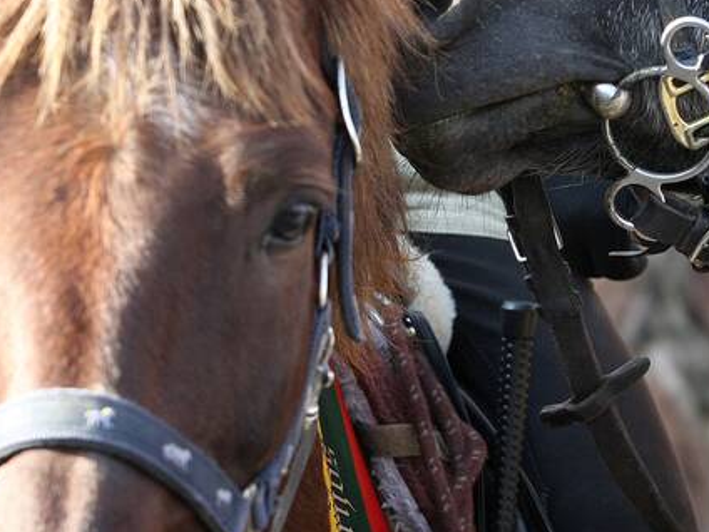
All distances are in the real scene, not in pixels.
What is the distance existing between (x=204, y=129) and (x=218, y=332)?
0.55 feet

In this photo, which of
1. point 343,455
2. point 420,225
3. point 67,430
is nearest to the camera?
point 67,430

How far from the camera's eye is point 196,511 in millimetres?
3097

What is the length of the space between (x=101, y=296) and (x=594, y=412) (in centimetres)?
146

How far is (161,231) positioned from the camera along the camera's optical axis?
3071 mm

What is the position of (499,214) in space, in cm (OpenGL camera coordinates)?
(21, 7, -543)

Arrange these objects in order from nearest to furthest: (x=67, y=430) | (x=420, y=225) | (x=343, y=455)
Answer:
(x=67, y=430), (x=343, y=455), (x=420, y=225)

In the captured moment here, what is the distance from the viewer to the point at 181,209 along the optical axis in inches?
122

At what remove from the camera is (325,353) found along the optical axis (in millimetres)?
3408

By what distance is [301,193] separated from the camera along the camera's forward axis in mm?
3237

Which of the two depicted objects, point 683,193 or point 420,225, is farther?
point 420,225

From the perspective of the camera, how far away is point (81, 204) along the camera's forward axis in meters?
3.08

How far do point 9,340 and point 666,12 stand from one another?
4.31 ft

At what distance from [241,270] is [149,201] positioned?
0.42 ft

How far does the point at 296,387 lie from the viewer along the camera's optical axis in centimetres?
335

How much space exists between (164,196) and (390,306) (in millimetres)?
1113

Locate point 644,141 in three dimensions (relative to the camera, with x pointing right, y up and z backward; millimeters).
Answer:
(322, 138, -4221)

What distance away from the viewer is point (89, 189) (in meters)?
3.08

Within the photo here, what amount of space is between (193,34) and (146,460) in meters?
0.39

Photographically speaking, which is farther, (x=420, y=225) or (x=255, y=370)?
(x=420, y=225)

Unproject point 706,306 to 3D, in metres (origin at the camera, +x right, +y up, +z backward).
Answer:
(1.18, -0.14, -12.74)

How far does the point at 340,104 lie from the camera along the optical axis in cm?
344

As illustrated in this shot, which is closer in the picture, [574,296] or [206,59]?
[206,59]
